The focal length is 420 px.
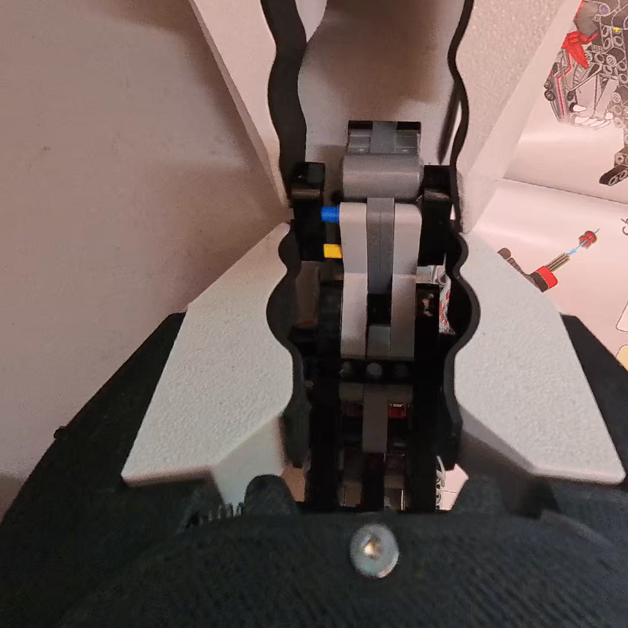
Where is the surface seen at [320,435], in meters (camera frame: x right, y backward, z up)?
(0.004, -0.141, -0.038)

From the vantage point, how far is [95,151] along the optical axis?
0.649 ft

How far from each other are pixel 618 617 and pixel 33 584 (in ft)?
0.220

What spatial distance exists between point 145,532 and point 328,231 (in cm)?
9.2

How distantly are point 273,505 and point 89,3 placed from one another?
21.7 cm

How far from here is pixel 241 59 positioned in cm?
9.6

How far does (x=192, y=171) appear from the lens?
194 millimetres

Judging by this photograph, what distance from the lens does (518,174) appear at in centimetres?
17.0

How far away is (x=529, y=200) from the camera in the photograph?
16.8 cm

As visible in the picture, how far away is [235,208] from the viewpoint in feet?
0.647

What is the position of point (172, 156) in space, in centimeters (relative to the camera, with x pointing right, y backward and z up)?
(-6.3, -19.4, 7.4)

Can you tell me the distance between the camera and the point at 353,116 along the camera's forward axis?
6.93 inches

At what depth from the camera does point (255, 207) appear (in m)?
0.196

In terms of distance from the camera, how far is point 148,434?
0.243 ft

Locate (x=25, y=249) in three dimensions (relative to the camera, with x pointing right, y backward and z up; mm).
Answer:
(-135, -217, 34)

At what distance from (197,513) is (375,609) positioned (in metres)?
0.029
